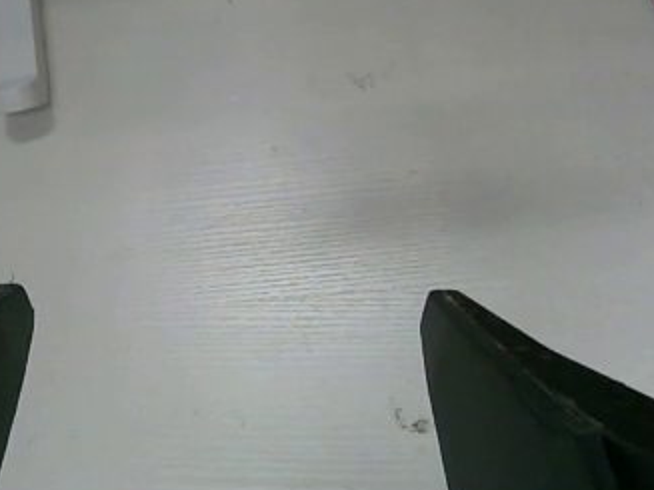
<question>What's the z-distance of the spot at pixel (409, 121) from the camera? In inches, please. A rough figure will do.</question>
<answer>Roughly 17 in.</answer>
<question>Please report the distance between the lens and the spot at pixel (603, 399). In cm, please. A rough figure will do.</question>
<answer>About 9 cm from the camera.</answer>
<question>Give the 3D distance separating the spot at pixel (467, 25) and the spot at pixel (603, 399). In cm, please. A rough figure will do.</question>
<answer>Approximately 38 cm.</answer>
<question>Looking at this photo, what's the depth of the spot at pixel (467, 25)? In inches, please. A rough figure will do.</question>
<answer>Its depth is about 17 in.</answer>
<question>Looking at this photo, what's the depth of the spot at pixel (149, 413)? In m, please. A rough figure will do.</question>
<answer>Roughly 0.39 m from the viewpoint.</answer>
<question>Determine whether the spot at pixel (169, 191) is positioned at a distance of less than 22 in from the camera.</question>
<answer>Yes</answer>
